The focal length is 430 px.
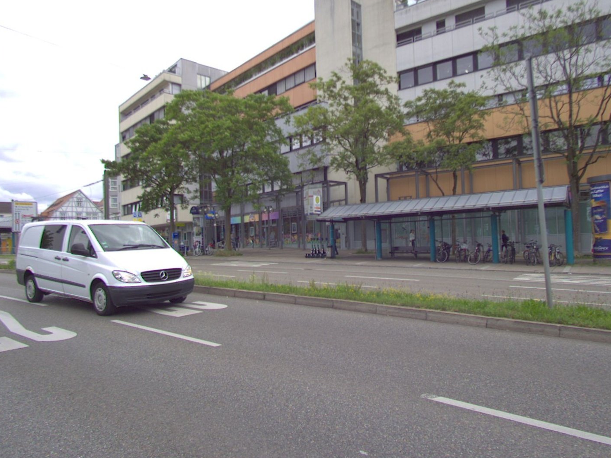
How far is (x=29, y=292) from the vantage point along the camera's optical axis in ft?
35.3

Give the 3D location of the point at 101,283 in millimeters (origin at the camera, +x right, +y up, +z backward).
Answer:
(-3975, -1036, -8448)

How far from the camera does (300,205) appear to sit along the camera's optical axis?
4285 centimetres

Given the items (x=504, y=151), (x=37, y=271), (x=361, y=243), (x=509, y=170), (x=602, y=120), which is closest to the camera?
(x=37, y=271)

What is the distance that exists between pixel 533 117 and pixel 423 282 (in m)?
8.73

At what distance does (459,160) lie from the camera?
23.5 m

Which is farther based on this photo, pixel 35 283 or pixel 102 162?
pixel 102 162

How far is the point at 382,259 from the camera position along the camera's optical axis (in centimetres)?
2641

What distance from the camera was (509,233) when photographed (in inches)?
1021

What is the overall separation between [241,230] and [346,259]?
20.8 meters

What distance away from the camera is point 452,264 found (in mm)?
22734

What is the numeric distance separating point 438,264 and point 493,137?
13479 millimetres

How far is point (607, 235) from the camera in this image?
2000cm

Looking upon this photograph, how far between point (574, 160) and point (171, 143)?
2621 centimetres

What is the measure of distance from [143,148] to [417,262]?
77.3ft

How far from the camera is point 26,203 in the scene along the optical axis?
43344 mm

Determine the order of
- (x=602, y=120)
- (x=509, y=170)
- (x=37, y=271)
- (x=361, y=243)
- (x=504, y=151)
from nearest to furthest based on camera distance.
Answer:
1. (x=37, y=271)
2. (x=602, y=120)
3. (x=509, y=170)
4. (x=504, y=151)
5. (x=361, y=243)

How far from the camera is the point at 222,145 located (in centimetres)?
2920

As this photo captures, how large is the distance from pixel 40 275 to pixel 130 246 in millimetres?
2235

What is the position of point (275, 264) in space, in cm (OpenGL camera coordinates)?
(-185, -213, -2687)

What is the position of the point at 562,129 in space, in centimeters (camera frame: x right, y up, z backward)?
(1448, 543, -2416)

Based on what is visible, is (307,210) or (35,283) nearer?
(35,283)

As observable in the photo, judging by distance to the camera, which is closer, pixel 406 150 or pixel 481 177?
pixel 406 150
